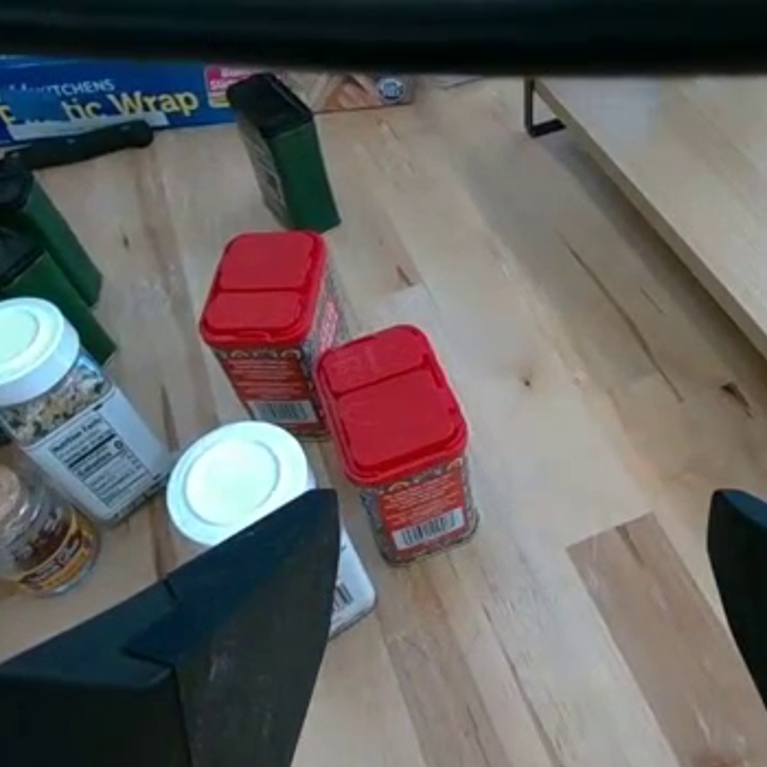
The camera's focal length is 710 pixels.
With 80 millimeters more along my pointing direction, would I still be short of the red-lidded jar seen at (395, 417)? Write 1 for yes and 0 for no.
1
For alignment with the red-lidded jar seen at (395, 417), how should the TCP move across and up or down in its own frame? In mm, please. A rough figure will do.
Left 35 millimeters; down 42 millimeters
